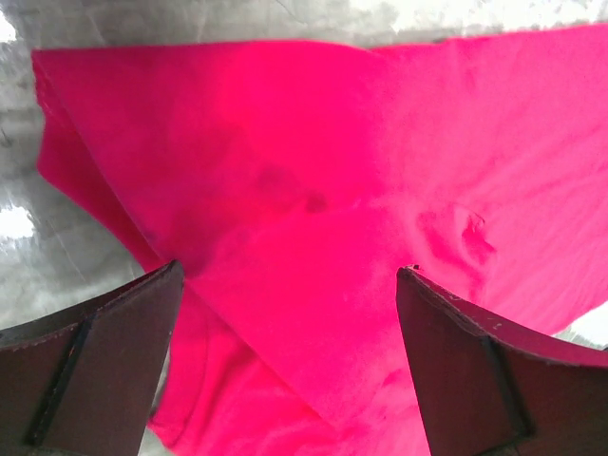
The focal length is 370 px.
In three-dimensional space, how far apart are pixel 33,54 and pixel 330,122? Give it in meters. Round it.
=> 0.11
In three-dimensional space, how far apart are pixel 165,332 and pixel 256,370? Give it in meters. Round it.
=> 0.10
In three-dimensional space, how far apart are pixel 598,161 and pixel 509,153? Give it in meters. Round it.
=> 0.13
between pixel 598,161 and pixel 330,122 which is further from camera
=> pixel 598,161
